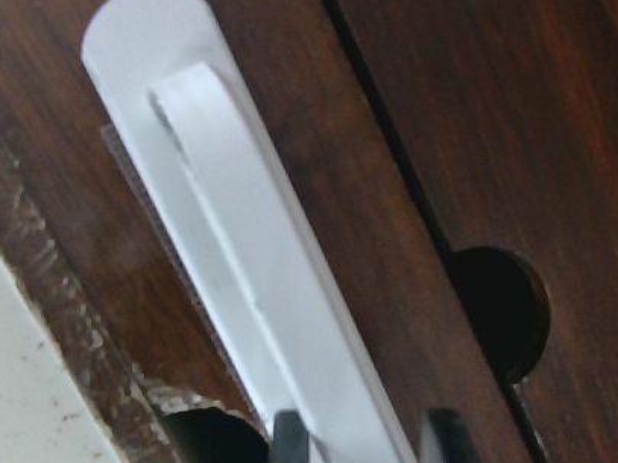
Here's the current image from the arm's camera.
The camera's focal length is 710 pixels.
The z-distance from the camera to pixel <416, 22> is 17.3 centimeters.
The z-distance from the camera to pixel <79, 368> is 16.4 centimeters.
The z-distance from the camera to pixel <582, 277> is 18.6 centimeters.
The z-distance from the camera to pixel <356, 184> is 17.3 centimeters.
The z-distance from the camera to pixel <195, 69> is 14.2 centimeters.
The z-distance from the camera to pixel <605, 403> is 18.9 centimeters.
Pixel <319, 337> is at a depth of 14.2 centimeters.
